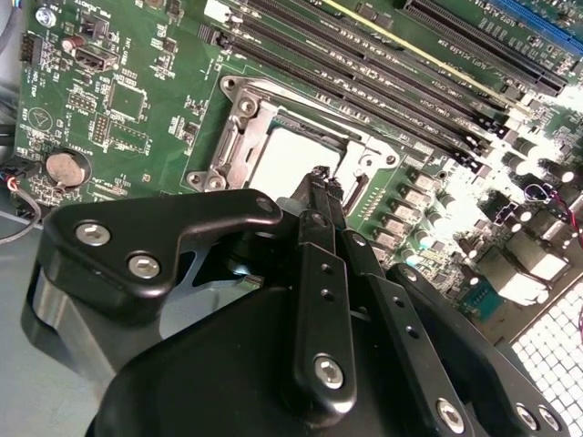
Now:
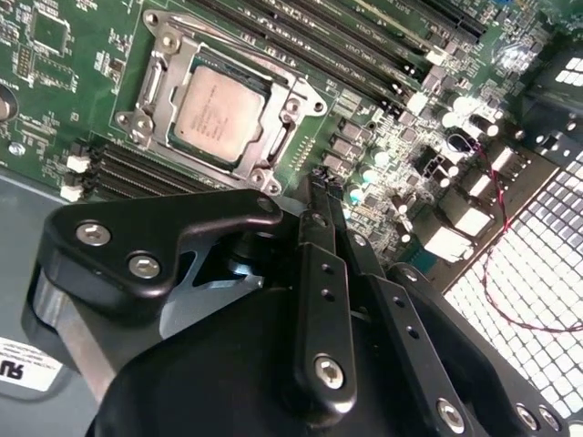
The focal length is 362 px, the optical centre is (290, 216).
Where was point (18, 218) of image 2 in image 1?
hidden
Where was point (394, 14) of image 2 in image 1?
[470, 69]
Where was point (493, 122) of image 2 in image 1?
[564, 166]
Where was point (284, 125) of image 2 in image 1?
[357, 179]
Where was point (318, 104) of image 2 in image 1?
[390, 157]
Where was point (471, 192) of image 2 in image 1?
[543, 235]
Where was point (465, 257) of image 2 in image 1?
[540, 301]
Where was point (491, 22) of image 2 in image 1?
[567, 73]
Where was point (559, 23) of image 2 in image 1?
out of view
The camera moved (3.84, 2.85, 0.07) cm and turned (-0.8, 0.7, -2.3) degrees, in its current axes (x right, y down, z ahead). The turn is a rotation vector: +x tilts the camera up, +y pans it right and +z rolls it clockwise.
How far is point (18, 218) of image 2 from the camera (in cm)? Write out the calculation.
In image 1: hidden, so can't triangulate
Estimated depth ≈ 19.6 cm
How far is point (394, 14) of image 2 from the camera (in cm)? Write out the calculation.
In image 1: (470, 69)
Lens distortion: small
Corrected for the turn = (470, 69) rotated by (0.8, -0.7, 2.3) degrees = (471, 71)
Disparity in x = 471 − 394 = 77 px
Pixels from centre = 471 − 290 = 181 px
Depth = (focal length × move right − pixels from centre × move ahead) ÷ disparity = (362 × 3.84 − 181 × 0.07) ÷ 77 = (1390.08 − 12.67) ÷ 77 = 1377.41 ÷ 77 = 17.9 cm
